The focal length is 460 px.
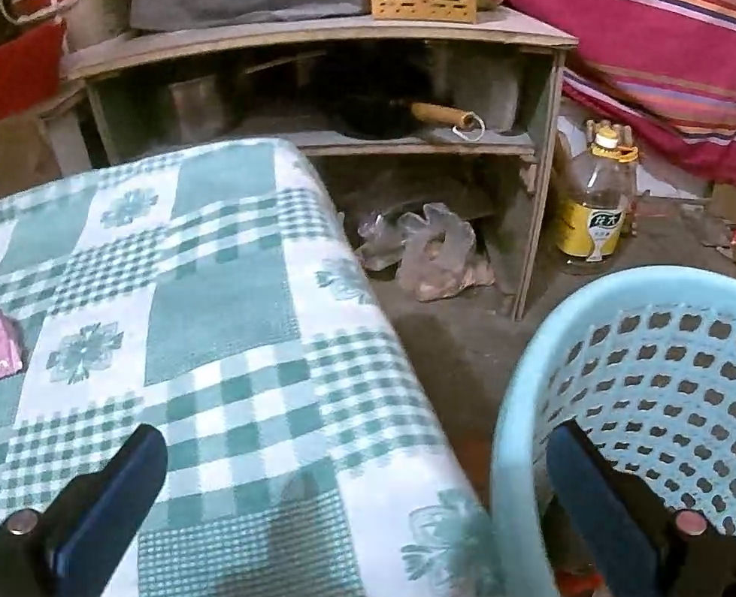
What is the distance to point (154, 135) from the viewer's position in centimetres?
76.1

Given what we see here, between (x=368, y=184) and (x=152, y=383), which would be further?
(x=368, y=184)

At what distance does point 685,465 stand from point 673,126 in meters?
1.079

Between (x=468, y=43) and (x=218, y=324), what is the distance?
2.178ft

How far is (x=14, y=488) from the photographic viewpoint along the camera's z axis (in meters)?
0.152

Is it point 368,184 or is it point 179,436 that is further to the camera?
point 368,184

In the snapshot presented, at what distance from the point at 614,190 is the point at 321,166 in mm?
644

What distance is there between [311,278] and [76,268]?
173mm

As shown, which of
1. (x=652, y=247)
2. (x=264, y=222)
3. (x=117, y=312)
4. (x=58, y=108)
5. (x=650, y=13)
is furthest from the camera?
(x=652, y=247)

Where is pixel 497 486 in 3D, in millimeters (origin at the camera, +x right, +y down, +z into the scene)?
(42, 61, 137)

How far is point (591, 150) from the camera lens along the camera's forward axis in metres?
0.871

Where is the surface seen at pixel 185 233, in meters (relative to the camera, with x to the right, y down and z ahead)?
(-0.121, -0.043, 0.290)

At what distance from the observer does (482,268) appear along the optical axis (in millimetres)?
933

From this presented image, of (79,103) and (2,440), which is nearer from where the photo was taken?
(2,440)

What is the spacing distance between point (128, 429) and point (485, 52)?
2.349ft

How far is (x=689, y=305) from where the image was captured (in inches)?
8.59

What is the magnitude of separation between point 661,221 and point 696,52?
1.728 ft

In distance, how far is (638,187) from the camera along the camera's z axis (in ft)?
3.920

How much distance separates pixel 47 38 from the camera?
53.3cm

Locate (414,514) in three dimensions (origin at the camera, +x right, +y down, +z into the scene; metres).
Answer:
(0.016, 0.074, 0.146)

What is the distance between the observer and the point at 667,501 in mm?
287

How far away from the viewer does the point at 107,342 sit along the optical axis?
0.724ft

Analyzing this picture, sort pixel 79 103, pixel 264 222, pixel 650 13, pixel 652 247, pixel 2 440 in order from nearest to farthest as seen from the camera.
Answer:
pixel 2 440 < pixel 264 222 < pixel 79 103 < pixel 650 13 < pixel 652 247
